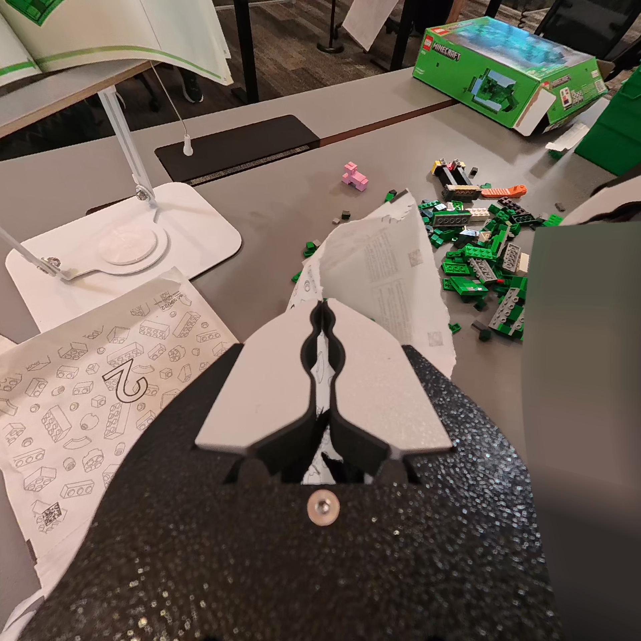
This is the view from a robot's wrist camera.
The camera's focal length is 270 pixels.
[request] For this image, determine the depth of the spot at x=263, y=603. In cm, please.
[reply] It's roughly 3.9 centimeters from the lens.
[request] Find the distance between the spot at x=145, y=81 and the camera. In cm, please.
[reply] I'd say 170.6 centimeters.
[request] Say the depth of the spot at x=214, y=388. In cm, please.
[reply] Close to 7.8 centimeters.
[request] How far are the spot at x=145, y=81 and the spot at x=513, y=1 from each other? In cm, please.
[reply] ~456.3 centimeters
[request] Need depth of the spot at x=330, y=517 from the camera. In cm, please.
[reply] Its depth is about 5.1 centimeters.
[request] How far off is the spot at x=330, y=517 from the spot at x=263, y=603? In cm, please.
[reply] That's roughly 1.6 centimeters.
